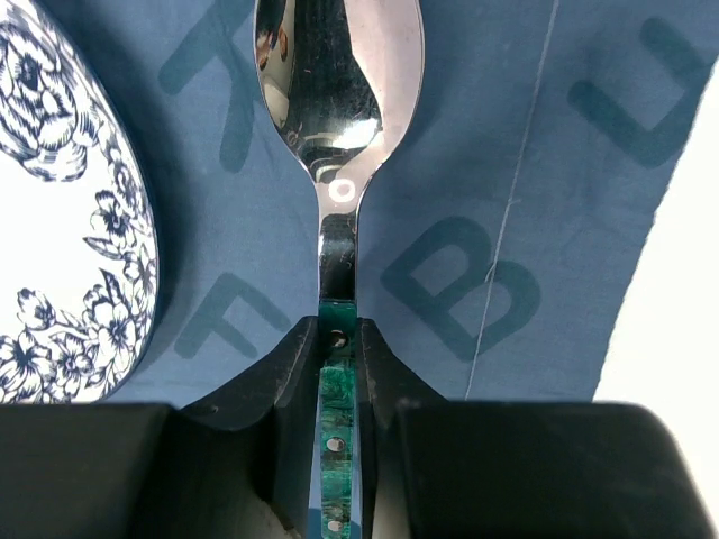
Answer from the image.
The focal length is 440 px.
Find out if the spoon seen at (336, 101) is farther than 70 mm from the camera Yes.
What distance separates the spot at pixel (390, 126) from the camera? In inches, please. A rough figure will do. Around 4 in.
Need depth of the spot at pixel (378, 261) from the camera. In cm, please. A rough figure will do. Around 17 cm.
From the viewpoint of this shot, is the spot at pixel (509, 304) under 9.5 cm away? No.
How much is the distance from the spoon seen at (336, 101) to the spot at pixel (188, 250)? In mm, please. Around 107 mm.
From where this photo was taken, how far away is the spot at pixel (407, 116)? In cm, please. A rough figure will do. Around 11 cm.
